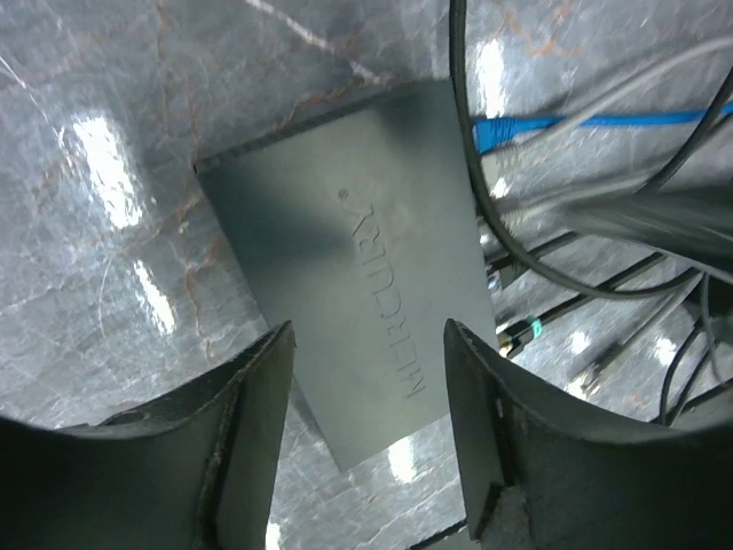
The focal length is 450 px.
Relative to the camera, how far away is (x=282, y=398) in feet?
0.423

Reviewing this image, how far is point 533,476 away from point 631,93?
23.9 cm

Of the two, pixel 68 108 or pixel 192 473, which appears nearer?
pixel 192 473

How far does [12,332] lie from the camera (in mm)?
166

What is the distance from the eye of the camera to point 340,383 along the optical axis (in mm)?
201

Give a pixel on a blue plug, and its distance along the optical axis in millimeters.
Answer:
[502,132], 198 millimeters

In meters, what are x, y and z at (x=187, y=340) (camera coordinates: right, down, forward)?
(-0.080, 0.028, 0.193)

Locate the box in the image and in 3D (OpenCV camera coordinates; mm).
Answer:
(344, 242), at (-11, -13, 176)

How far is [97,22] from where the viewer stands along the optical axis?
0.142 metres

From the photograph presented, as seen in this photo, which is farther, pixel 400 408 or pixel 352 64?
pixel 400 408

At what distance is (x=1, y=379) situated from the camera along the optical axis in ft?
0.560

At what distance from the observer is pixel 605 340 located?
30.7cm

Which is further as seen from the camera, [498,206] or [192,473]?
[498,206]

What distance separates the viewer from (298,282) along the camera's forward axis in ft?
0.572

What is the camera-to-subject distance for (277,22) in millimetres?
161

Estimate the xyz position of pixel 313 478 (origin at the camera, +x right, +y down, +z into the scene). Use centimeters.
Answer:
(-3.4, 11.3, 25.1)

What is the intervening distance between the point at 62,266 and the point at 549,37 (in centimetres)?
22.7

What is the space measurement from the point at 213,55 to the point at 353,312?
0.110 m

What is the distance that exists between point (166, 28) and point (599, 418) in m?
0.170
